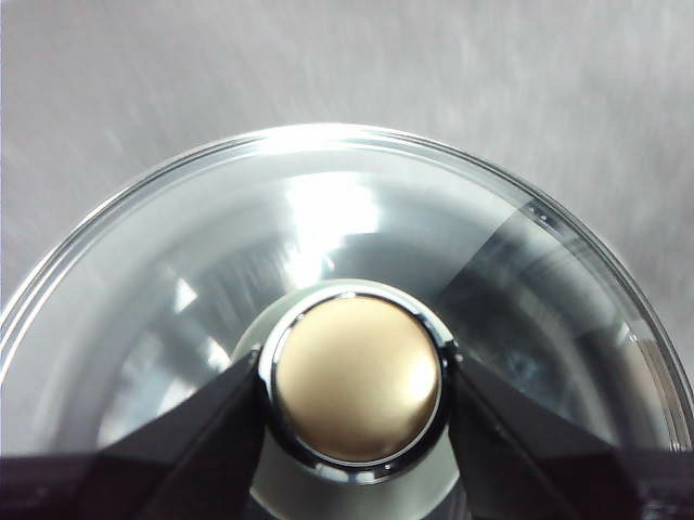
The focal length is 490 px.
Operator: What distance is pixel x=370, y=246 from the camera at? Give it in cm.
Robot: Roughly 22.0cm from the viewpoint.
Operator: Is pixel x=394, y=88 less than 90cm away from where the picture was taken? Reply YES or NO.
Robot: YES
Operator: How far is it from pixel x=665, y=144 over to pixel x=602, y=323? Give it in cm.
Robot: It's about 32.8cm.
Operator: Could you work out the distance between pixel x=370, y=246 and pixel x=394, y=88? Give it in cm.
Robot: Looks like 26.9cm.
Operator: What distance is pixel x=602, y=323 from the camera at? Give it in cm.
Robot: Somewhere near 19.2cm.
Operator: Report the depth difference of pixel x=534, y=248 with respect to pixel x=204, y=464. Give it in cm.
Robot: About 12.3cm further away.
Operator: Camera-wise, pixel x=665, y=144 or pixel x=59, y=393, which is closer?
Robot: Pixel x=59, y=393, I think.
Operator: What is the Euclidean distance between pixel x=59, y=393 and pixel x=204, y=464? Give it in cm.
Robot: I'd say 13.3cm.
